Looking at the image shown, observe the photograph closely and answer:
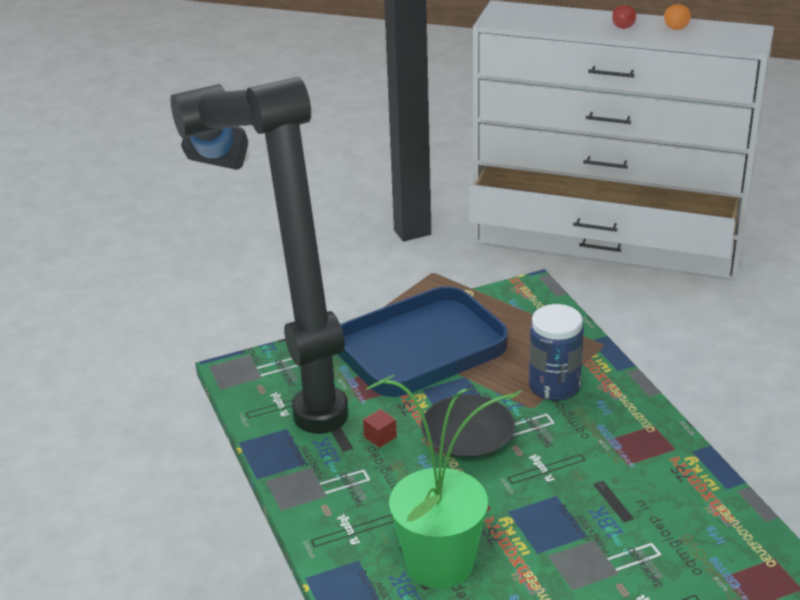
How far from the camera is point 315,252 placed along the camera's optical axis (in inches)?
75.36

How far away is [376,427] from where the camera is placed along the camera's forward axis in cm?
199.6

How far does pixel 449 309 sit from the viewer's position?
230.0 centimetres

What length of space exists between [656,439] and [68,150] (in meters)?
3.01

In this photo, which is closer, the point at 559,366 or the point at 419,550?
the point at 419,550

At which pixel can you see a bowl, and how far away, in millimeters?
(476, 432), 2028 millimeters

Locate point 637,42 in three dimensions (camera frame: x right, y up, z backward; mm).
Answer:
(616, 668, -3422)

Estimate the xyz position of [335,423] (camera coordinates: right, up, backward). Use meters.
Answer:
(-0.100, -0.191, -2.037)

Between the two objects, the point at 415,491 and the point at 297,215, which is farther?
the point at 297,215

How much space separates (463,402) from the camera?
206.2 cm

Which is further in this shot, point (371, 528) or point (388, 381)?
point (371, 528)

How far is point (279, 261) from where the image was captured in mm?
3887

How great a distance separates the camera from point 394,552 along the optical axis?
1831 millimetres

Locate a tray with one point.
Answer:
[422,340]

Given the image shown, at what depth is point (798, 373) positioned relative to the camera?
11.070ft

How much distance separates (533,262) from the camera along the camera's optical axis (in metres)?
3.84

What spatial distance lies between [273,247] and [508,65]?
91.1 centimetres

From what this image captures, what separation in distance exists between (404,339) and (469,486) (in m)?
0.51

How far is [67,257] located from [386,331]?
195.8 cm
